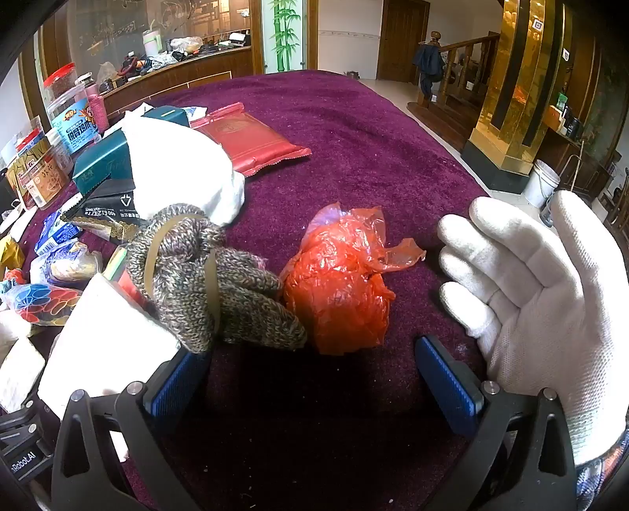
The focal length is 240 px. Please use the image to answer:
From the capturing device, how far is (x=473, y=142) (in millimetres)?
1534

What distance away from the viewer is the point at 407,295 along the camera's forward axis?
128 mm

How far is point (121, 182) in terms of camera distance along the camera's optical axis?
0.14 m

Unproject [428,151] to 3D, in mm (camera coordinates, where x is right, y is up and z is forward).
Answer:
(121, 118, 214)

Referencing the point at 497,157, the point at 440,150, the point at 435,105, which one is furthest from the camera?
the point at 435,105

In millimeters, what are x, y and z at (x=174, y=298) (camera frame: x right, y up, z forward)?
(-51, -13, 78)

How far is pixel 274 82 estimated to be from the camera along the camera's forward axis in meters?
0.41

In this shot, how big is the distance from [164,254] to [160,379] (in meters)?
0.05

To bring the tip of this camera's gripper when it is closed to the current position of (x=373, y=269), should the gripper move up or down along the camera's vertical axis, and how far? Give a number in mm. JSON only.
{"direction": "up", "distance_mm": 34}

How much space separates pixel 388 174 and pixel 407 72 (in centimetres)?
490.1

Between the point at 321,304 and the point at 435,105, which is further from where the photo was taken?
the point at 435,105

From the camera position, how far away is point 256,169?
18.3cm

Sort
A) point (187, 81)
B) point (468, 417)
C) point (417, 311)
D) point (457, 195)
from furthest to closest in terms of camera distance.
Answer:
point (187, 81), point (457, 195), point (417, 311), point (468, 417)

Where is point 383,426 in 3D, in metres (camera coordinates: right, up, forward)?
(0.032, -0.073, 0.088)

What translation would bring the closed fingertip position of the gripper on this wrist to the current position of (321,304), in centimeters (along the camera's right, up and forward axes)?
(0.2, 2.1, -3.8)

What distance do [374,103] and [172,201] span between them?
351mm

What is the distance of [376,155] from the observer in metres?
0.22

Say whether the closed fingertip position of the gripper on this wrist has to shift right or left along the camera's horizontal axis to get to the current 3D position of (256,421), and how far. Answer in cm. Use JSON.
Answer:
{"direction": "left", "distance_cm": 2.7}

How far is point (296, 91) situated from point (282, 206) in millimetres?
333

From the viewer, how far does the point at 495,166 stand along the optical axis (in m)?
1.37

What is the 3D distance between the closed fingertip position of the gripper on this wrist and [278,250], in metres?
0.05

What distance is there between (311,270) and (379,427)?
78 millimetres

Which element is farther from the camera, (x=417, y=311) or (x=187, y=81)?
(x=187, y=81)

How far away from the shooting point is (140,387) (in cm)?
6.1

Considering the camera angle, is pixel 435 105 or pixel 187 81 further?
pixel 435 105

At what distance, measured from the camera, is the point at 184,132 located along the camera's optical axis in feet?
0.40

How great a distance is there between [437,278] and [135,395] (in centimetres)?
16.2
